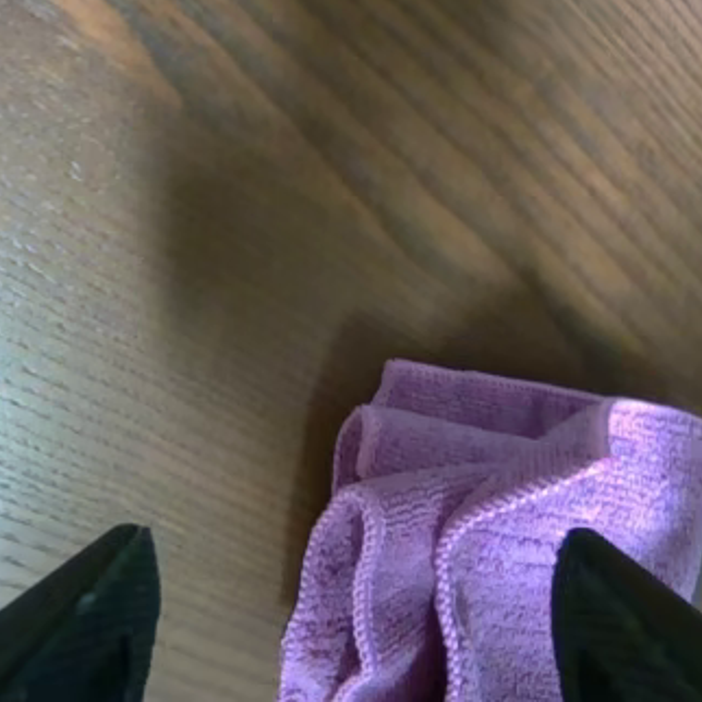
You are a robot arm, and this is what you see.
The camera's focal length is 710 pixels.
Straight-line range from the fingertips to the cloth @ (485,463): 4 in.
